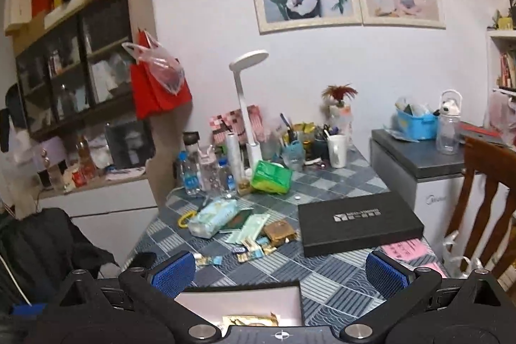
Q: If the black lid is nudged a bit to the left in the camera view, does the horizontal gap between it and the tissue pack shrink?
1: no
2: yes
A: 2
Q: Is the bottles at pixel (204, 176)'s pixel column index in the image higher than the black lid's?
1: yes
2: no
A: 2
